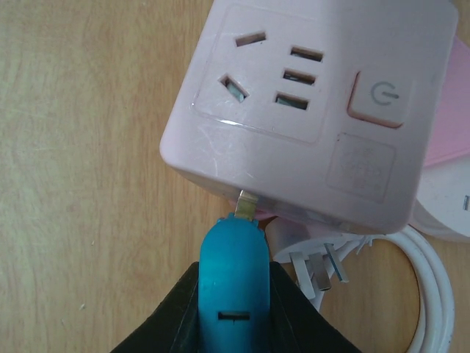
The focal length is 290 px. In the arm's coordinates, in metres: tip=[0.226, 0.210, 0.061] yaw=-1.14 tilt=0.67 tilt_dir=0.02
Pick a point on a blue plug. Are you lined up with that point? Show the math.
Blue plug: at (233, 262)
Where the gripper would land, going straight down: (234, 276)
Offset right in the picture ≈ -0.009 m
Offset up in the picture ≈ 0.010 m
Picture right, in the arm's axes = (cos(yaw), sin(yaw)) = (cos(-1.14), sin(-1.14)) = (0.418, -0.909)
Picture up, in the arm's axes = (-sin(yaw), cos(yaw)) = (0.909, 0.418)
Move = offset right × picture right + offset up × picture up = -0.009 × (0.418, -0.909) + 0.010 × (0.909, 0.418) = (0.005, 0.012) m
Target = tip + move = (0.226, 0.210) + (0.005, 0.012) = (0.231, 0.222) m
Length of the move = √(0.005² + 0.012²) = 0.013 m
Lined up (within 0.02 m)? 0.013 < 0.02, so yes
